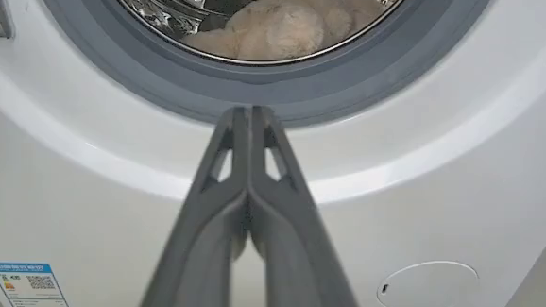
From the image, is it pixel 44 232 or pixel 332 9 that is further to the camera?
pixel 332 9

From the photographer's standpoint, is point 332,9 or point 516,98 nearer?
point 516,98

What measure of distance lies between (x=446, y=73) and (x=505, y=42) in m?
0.05

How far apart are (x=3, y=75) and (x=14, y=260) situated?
0.760ft

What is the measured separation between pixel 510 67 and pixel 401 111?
3.63 inches

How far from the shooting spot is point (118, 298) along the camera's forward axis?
1.820 ft

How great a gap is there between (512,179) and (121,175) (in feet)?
1.17

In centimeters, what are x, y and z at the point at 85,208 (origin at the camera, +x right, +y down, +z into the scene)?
(-17.7, 5.1, 44.3)

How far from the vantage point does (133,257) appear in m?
0.50

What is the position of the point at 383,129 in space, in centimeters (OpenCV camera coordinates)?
(9.7, -2.1, 41.5)

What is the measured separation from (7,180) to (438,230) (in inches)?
16.30

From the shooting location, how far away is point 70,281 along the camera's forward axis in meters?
0.53

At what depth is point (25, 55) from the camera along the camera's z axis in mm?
350

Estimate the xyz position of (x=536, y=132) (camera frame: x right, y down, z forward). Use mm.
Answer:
(221, -18, 396)

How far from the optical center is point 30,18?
330 millimetres

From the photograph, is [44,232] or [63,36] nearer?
[63,36]

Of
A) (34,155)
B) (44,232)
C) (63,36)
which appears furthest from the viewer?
(44,232)

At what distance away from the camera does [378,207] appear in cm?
45.3

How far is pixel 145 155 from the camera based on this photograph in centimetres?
42.6

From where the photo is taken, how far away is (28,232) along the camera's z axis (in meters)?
0.47

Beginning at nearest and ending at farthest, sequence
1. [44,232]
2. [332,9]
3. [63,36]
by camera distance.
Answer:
[63,36] < [44,232] < [332,9]

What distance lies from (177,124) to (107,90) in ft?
0.21

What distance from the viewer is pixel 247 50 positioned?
1.658 feet
